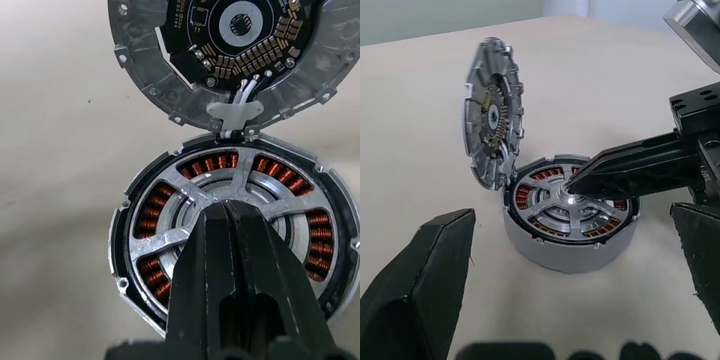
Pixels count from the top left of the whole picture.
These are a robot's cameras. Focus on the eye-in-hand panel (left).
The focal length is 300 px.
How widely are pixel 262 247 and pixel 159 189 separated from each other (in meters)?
0.060

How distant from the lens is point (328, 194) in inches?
4.16

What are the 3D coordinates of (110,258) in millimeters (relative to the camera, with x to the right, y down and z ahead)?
(-25, 29, 108)

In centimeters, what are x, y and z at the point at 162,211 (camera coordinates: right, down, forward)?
(-0.7, 1.3, 11.6)

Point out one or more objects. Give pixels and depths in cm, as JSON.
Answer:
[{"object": "motor housing", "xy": [316, 235], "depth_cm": 10.2}, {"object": "spoked rotor", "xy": [177, 191], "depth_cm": 11.8}]

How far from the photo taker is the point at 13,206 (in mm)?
168

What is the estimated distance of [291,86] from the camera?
0.105m

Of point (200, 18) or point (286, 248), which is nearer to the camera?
point (286, 248)

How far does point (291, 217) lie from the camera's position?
0.104 metres

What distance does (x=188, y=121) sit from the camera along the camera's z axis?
11.1cm

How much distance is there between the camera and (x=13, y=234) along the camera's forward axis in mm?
157

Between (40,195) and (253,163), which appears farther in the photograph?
(40,195)

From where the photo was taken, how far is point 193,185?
115mm

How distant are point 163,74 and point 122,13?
0.076ft

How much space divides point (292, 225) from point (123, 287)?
6.4 cm

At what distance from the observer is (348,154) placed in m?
0.147

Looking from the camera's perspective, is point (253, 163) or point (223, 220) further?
point (253, 163)

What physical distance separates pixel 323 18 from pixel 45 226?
154 millimetres
